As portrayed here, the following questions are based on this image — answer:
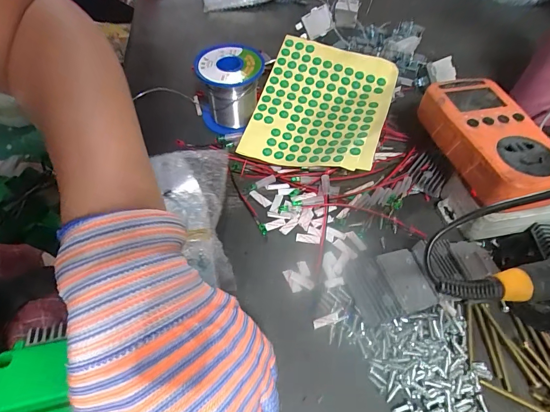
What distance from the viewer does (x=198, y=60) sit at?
33.6cm

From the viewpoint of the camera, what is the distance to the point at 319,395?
0.218 meters

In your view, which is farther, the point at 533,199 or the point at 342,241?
the point at 342,241

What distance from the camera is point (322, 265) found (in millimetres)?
269

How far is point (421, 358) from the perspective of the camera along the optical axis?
22.8 centimetres

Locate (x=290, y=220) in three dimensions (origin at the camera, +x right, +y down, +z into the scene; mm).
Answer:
(13, 13, 291)

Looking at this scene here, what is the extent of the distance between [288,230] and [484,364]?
0.538ft

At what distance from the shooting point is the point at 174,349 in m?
0.137

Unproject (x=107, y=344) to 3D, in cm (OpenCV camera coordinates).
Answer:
(-6.4, 5.3, 13.2)

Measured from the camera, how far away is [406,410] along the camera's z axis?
21.5 cm

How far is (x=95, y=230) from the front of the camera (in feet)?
0.469

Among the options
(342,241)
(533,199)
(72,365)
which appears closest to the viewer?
(72,365)

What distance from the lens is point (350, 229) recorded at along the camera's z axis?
290mm

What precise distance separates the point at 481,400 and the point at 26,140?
1.776 meters

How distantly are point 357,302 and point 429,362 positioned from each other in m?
0.058

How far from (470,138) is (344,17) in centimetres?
31.4

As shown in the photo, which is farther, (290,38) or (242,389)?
(290,38)

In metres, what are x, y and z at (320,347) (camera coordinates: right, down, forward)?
(0.031, 0.097, 0.236)

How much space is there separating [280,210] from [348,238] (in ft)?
0.201

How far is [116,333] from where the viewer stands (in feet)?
0.436

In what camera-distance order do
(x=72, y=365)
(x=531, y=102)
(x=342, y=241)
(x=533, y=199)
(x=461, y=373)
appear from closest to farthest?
(x=72, y=365), (x=533, y=199), (x=461, y=373), (x=342, y=241), (x=531, y=102)

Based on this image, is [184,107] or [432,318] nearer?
[432,318]

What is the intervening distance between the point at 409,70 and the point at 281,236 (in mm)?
269
